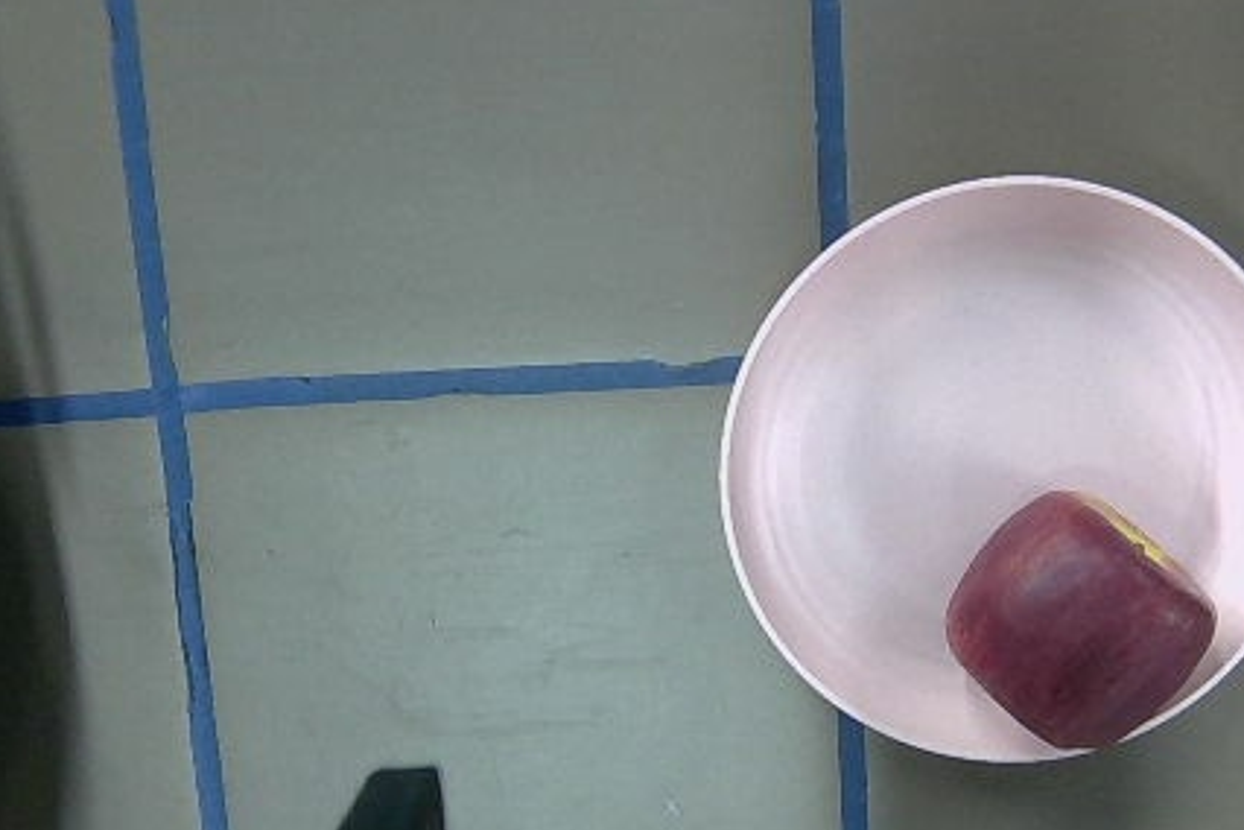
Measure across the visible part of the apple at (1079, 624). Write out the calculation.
Actual span ≈ 7.2 cm
Edge pixels: (991, 536), (1160, 705)
Span in pixels = sqrt((1160 - 991)^2 + (705 - 536)^2) = 239 px
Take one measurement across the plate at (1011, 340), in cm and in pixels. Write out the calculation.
Actual span ≈ 19.4 cm
Edge pixels: (808, 680), (1232, 257)
Span in pixels = sqrt((1232 - 808)^2 + (680 - 257)^2) = 599 px
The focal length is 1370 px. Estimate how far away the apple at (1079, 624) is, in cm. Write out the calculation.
Distance from the camera = focal length * actual span / span in pixels = 1370 * 7.2 / 239 = 41.3 cm
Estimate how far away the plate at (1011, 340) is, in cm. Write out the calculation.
Distance from the camera = focal length * actual span / span in pixels = 1370 * 19.4 / 599 = 44.4 cm
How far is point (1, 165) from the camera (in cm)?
46.8
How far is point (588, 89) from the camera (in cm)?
45.9
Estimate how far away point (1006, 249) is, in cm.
45.2
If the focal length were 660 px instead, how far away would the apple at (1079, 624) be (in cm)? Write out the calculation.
Distance from the camera = focal length * actual span / span in pixels = 660 * 7.2 / 239 = 19.9 cm
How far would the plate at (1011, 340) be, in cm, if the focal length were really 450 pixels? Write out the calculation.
Distance from the camera = focal length * actual span / span in pixels = 450 * 19.4 / 599 = 14.6 cm
